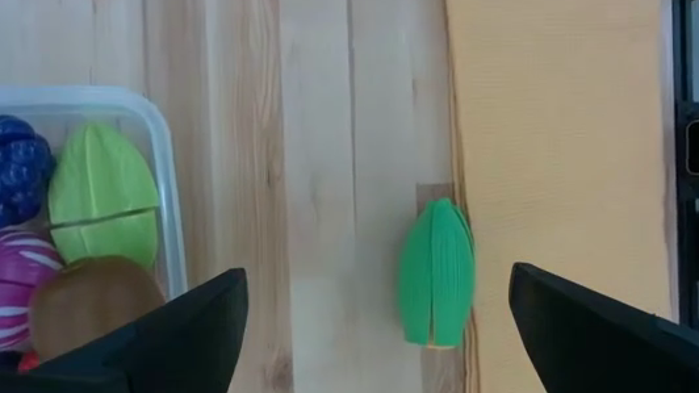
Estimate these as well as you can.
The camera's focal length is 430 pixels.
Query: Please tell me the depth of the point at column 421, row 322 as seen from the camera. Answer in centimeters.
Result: The z-distance from the camera to the point at column 421, row 322 is 24.7 cm.
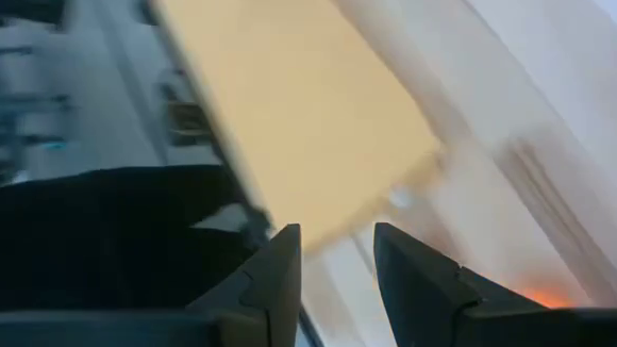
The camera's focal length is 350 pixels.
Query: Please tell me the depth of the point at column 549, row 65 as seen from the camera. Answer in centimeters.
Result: The z-distance from the camera to the point at column 549, row 65 is 20.4 cm.
